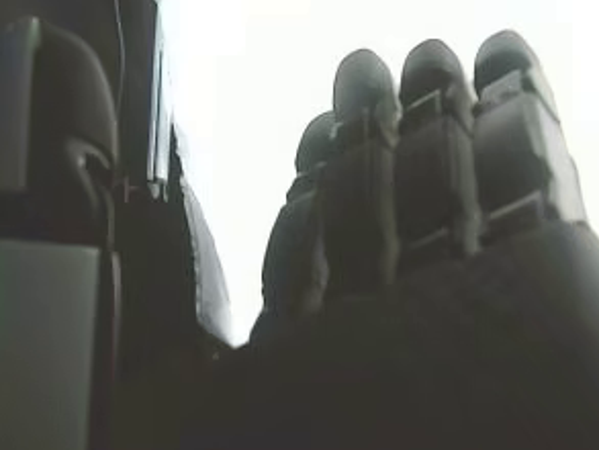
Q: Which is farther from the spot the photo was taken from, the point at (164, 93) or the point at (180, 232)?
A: the point at (180, 232)
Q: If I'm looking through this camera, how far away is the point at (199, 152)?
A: 24.0 inches
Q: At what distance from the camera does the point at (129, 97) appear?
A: 22.4 inches
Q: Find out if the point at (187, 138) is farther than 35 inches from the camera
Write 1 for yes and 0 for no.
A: 0
